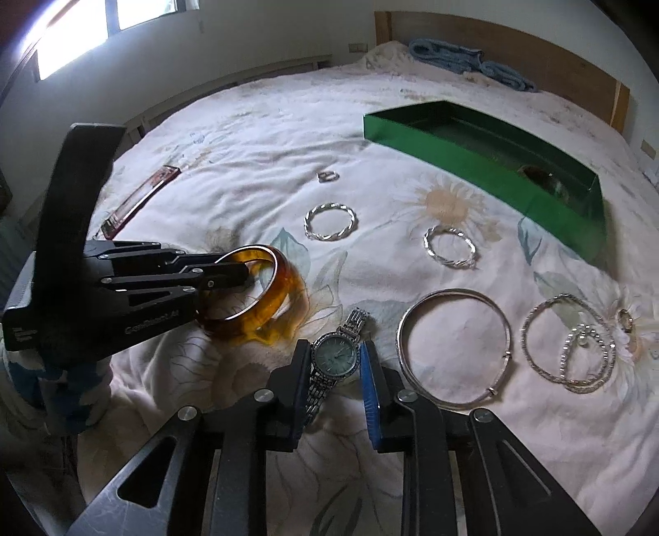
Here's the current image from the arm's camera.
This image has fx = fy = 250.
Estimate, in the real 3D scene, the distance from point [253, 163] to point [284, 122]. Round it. In the real scene, point [253, 163] and point [284, 122] are separated by 16 cm, point to point.
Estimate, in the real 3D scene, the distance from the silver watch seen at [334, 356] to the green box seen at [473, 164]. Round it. In the real scene, the silver watch seen at [334, 356] and the green box seen at [473, 164] are separated by 21 cm, point to point.
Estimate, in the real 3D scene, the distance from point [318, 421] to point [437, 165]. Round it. In the real scene, point [318, 421] and point [437, 165] are separated by 25 cm, point to point.
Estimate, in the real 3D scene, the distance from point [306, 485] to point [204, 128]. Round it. In the real scene, point [306, 485] and point [204, 128] are separated by 61 cm, point to point.
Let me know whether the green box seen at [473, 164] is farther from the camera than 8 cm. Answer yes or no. Yes.
